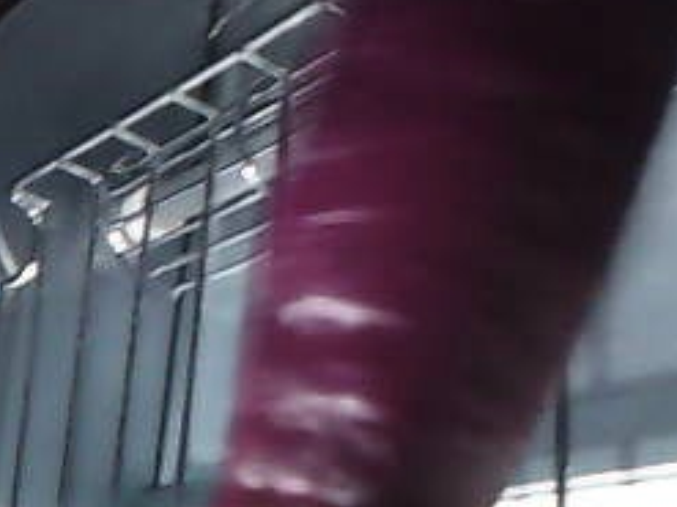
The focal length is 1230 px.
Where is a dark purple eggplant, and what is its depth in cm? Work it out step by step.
Position in the image: (448, 242)
Edges: (255, 288), (547, 397)
Apparent size = sqrt((547 - 255)**2 + (397 - 288)**2) = 312 px
Real size ~ 3.1 cm
Depth = focal length * real size / apparent size = 1230 * 3.1 / 312 = 12.2 cm
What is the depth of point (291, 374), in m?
0.119
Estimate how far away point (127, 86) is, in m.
0.338
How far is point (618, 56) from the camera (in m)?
0.115
